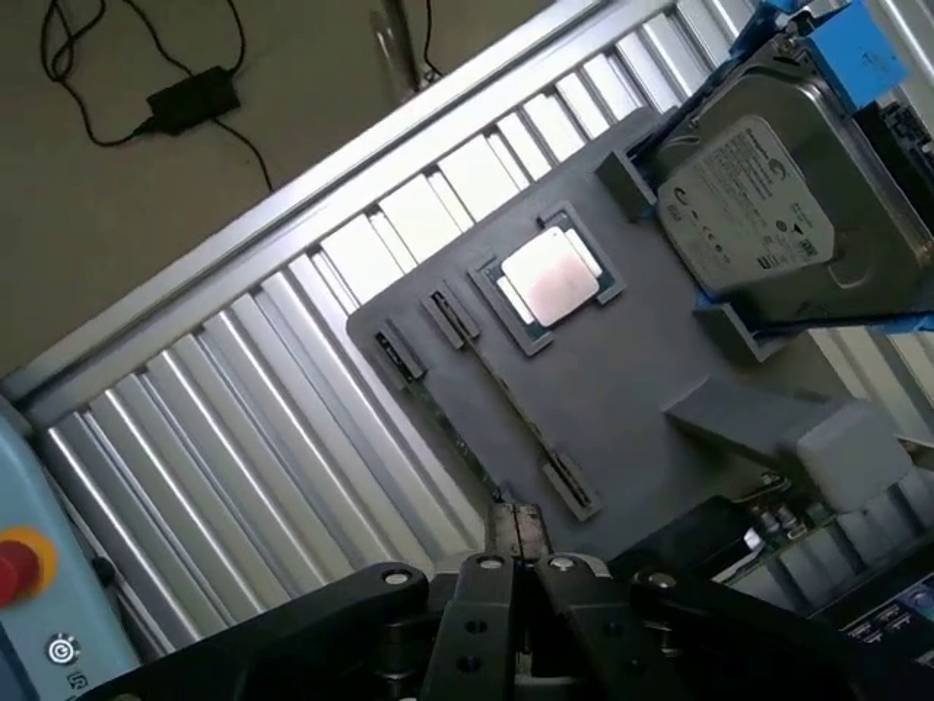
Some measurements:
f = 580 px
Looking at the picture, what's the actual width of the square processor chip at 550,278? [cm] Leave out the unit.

4.9

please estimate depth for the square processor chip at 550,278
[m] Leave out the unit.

0.300

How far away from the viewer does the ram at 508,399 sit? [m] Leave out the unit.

0.317

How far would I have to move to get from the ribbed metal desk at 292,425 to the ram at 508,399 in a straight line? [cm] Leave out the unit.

12.3

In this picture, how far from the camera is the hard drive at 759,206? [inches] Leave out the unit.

8.7

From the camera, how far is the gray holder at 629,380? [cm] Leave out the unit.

31.6

